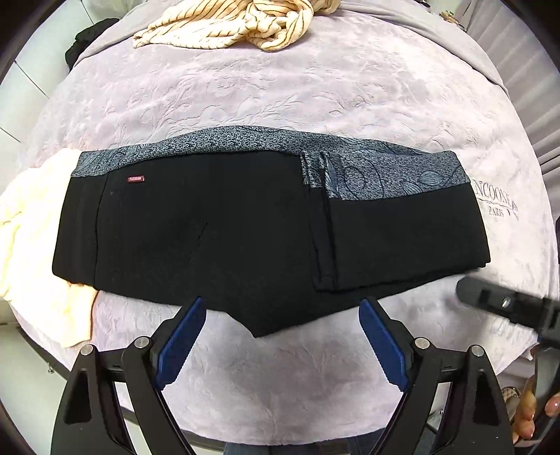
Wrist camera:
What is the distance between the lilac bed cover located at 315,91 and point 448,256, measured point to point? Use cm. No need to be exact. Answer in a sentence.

I'd say 28cm.

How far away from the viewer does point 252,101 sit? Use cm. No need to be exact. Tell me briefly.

Around 24cm.

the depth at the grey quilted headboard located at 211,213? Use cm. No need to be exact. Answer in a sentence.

I don't see a grey quilted headboard.

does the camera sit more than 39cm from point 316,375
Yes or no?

No

